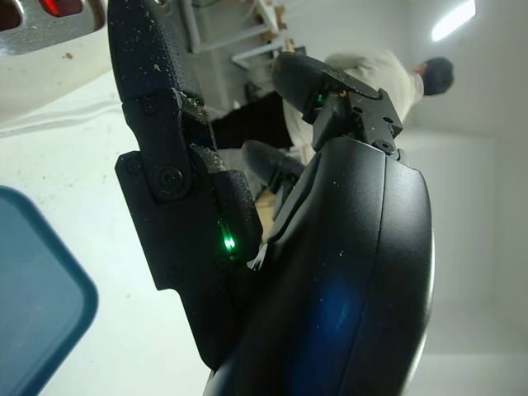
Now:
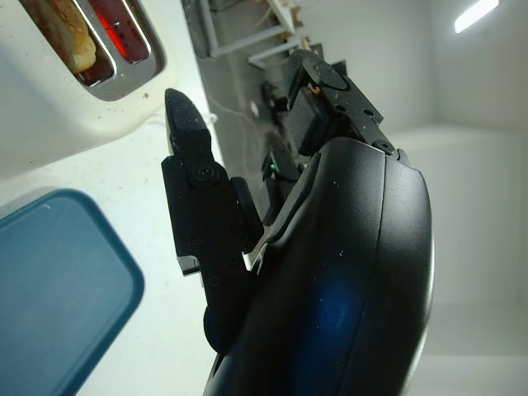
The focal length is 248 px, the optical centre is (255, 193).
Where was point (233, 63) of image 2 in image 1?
[216, 61]
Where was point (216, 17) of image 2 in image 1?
[199, 13]
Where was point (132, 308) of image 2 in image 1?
[82, 328]
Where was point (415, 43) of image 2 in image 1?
[395, 49]
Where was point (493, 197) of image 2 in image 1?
[467, 200]
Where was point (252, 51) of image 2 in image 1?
[235, 50]
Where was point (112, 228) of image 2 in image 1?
[55, 234]
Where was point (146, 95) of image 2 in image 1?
[69, 55]
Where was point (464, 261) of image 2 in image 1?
[440, 261]
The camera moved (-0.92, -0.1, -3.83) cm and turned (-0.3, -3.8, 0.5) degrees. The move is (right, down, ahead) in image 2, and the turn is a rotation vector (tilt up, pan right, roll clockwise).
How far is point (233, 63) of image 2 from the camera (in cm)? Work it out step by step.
Match in image 1: (216, 61)
Lens distortion: small
With the camera's turn undone = (216, 61) rotated by (0.3, 3.8, -0.5) degrees = (231, 61)
Parallax in x = 231 − 233 = -2 px, too small to triangulate
Estimated depth ≈ 247.1 cm
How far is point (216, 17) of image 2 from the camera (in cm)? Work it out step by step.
Match in image 1: (199, 13)
Lens distortion: small
With the camera's turn undone = (199, 13) rotated by (0.3, 3.8, -0.5) degrees = (214, 14)
Parallax in y = 14 − 17 = -3 px, too small to triangulate
Estimated depth ≈ 222.8 cm
